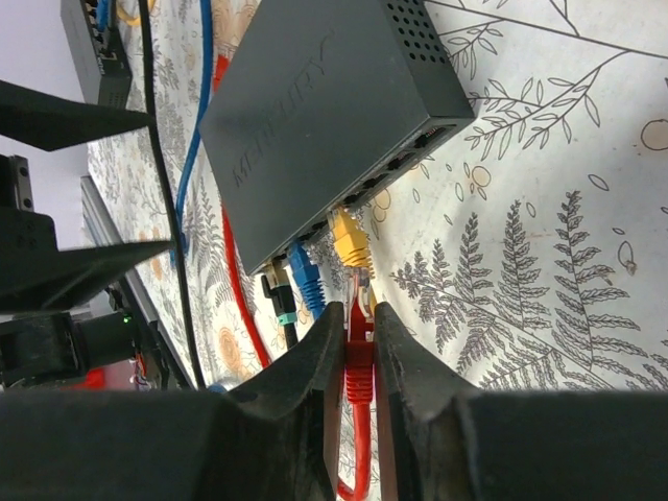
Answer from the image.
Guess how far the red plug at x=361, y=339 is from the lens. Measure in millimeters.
141 mm

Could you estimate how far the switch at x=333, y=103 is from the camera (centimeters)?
17.6 cm

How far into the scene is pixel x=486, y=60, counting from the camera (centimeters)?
14.8 cm

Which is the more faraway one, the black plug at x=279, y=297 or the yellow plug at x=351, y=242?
the black plug

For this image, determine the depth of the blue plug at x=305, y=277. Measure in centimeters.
23.1 cm

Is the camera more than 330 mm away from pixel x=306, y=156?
no

